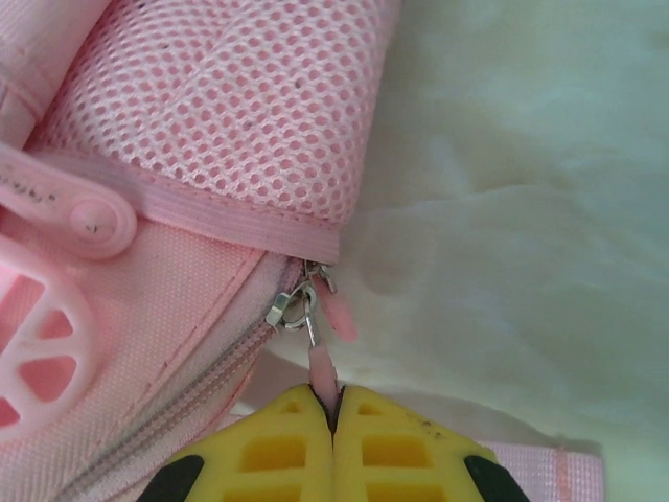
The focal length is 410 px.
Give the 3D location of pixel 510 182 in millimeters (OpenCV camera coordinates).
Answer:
(62, -26, 144)

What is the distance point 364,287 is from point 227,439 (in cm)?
8.8

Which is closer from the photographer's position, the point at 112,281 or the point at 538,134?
the point at 112,281

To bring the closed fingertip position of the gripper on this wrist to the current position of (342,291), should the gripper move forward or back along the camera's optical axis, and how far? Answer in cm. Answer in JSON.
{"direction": "forward", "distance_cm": 5.7}

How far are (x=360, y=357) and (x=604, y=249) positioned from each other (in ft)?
0.295

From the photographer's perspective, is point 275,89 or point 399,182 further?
point 399,182

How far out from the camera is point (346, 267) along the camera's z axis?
0.151 meters

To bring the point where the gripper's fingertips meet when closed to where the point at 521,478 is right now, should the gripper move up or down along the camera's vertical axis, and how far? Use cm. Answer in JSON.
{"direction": "down", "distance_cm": 3.6}

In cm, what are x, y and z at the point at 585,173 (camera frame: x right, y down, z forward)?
(8.6, -2.8, 14.0)

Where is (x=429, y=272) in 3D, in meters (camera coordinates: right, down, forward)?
(0.033, 0.006, 0.145)

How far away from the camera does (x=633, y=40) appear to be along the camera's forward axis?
0.470 ft

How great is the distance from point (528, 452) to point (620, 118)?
0.117 m

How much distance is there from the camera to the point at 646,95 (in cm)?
14.0

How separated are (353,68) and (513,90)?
0.079 meters

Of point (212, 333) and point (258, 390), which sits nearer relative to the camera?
point (212, 333)

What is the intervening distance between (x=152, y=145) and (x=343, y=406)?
6.8cm

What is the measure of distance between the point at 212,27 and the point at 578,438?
15.9 centimetres

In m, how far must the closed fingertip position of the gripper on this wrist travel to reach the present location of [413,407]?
0.056

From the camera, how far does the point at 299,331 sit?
0.150 m

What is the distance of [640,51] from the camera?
5.60 inches

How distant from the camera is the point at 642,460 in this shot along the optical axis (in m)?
0.126

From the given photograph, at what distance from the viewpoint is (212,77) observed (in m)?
0.094

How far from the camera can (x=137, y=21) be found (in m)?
0.097

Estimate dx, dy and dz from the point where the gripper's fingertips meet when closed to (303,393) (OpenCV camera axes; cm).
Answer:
(-0.7, -0.6, -0.8)

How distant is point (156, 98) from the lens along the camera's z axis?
0.092 m
